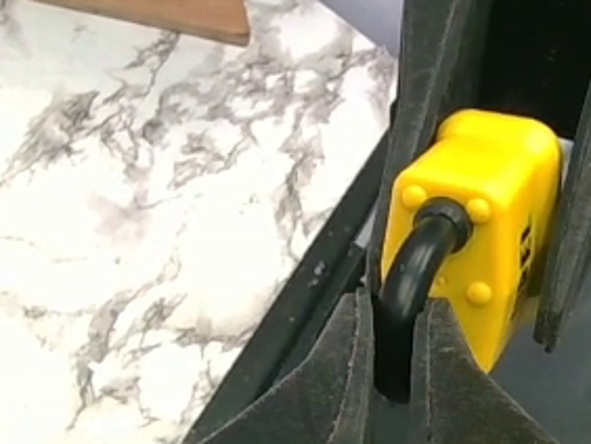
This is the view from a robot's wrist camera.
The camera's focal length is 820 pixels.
Of the point at (97, 363) and the point at (304, 145), the camera is farther from the point at (304, 145).
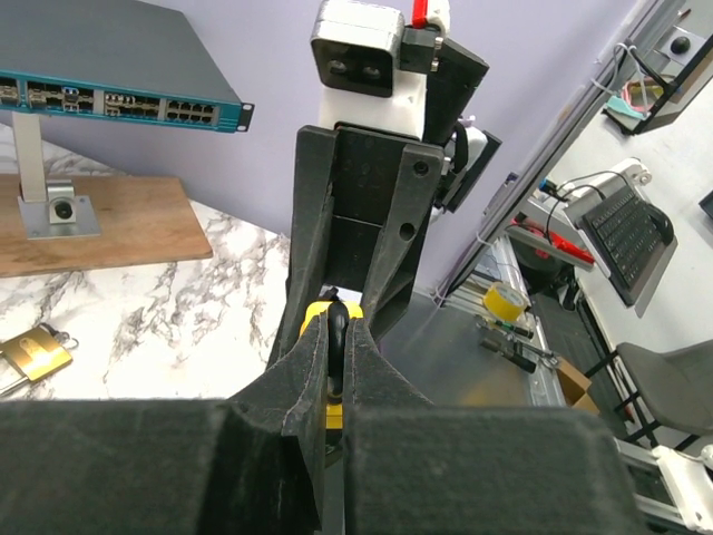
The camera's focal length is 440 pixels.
Of the point at (57, 390) and the point at (313, 424), the camera is farther from the point at (57, 390).
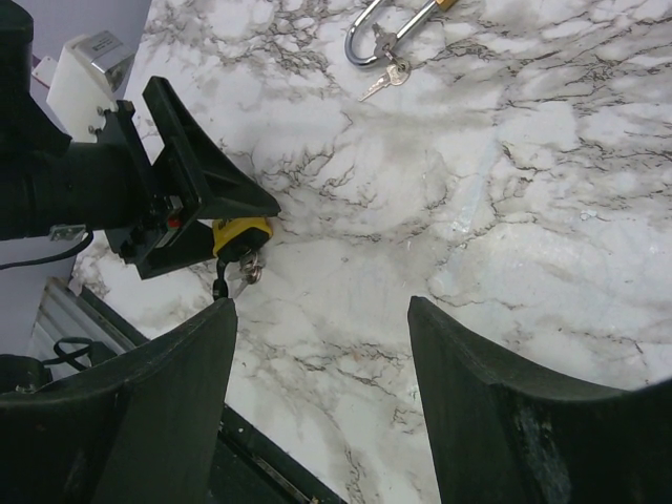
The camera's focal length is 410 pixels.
Of the point at (639, 258) and the point at (113, 110), the camera is farther from the point at (113, 110).
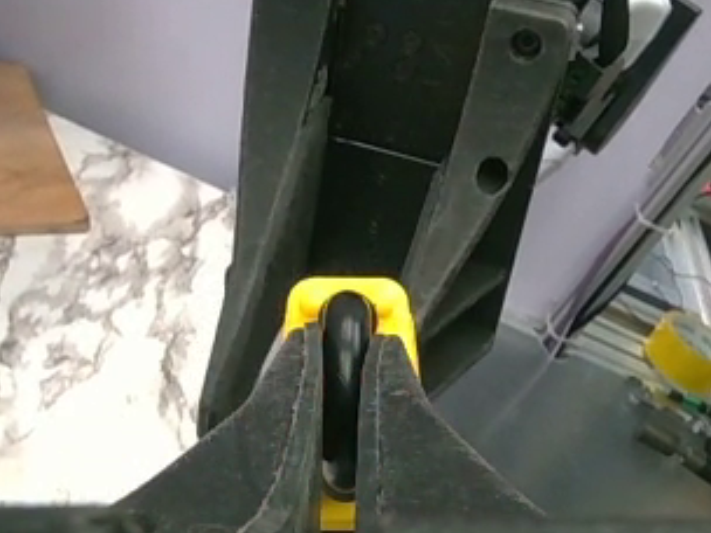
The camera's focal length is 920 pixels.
Of the point at (445, 94) and the point at (209, 136), the camera is farther from the point at (209, 136).
